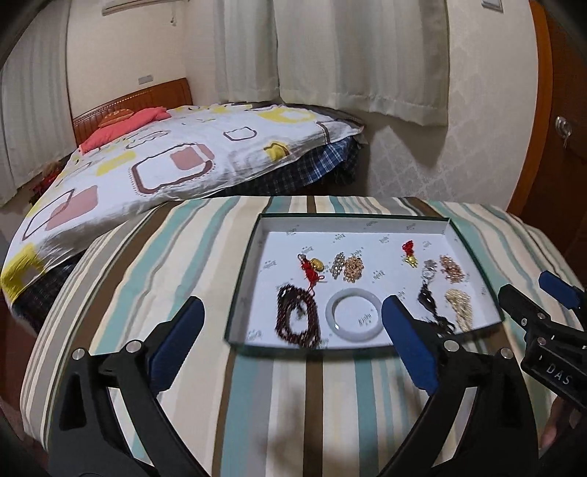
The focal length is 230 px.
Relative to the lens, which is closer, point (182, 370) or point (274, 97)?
point (182, 370)

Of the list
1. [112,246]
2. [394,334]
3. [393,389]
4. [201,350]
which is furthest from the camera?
[112,246]

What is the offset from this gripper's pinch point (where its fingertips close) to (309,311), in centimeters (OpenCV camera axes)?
(1.8, 4.9, 11.3)

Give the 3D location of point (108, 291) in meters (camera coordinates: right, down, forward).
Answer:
(-0.298, 0.088, 0.264)

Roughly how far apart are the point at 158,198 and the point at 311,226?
0.396 metres

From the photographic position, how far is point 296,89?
3.130 feet

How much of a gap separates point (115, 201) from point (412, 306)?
0.659 m

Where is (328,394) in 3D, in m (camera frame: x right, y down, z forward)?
(0.032, 0.149, 0.174)

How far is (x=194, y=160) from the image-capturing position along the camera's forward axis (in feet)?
1.988

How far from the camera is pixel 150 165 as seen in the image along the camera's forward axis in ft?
1.843

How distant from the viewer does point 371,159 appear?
3.164 feet

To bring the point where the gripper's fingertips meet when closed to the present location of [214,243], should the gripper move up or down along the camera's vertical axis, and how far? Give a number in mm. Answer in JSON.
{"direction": "up", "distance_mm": 24}

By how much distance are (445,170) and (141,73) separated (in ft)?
9.123

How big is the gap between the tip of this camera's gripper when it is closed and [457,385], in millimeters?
101

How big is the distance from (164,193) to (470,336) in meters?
0.654

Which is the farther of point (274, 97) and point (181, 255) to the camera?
point (274, 97)

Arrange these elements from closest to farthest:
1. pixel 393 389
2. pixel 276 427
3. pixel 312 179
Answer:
1. pixel 276 427
2. pixel 393 389
3. pixel 312 179

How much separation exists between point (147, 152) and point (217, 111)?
0.783m

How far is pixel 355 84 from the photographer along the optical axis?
727 millimetres

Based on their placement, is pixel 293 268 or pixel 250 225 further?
pixel 250 225

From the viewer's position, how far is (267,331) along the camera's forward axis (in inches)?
9.06

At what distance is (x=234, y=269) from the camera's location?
30.2 centimetres

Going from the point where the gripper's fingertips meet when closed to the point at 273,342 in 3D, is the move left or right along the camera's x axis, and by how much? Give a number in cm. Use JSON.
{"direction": "left", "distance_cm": 2.1}

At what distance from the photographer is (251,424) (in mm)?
151

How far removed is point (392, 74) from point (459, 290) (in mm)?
785

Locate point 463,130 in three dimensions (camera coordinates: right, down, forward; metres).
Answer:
(0.615, -0.388, 0.579)

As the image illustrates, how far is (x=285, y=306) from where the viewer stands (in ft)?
0.814
